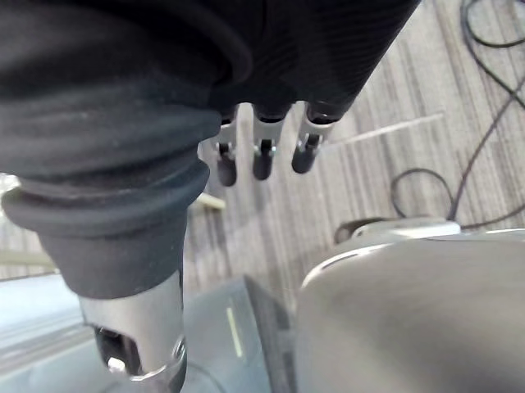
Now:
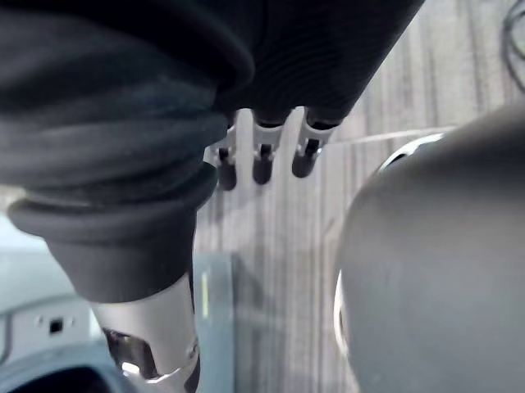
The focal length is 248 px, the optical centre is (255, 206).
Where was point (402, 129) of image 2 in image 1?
[392, 123]
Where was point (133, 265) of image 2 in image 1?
on the gripper
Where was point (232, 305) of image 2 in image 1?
[258, 333]
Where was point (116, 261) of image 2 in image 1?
on the gripper
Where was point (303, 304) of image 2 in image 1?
hidden
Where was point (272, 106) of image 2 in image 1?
on the gripper
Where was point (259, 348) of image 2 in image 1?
[294, 370]
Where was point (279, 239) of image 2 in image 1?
[291, 252]
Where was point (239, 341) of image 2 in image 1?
[271, 367]
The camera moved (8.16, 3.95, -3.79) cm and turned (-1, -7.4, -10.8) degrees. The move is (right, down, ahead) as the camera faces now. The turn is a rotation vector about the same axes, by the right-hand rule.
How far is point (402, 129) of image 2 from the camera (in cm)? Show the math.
Same point in image 1: (392, 123)
Lens distortion: small
Corrected for the turn = (392, 123) rotated by (1, 7.4, 10.8) degrees = (454, 143)
Parallax in x = 454 - 402 = 52 px
Pixels from centre = 454 - 255 = 199 px
Depth = (focal length × move right - pixels from centre × move ahead) / parallax = (248 × 8.16 - 199 × (-3.79)) / 52 = (2023.68 - (-754.21)) / 52 = 2777.89 / 52 = 53.4 cm
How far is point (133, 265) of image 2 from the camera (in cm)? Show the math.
Same point in image 1: it moves with the camera, so can't triangulate
Depth by eye ≈ 6.3 cm
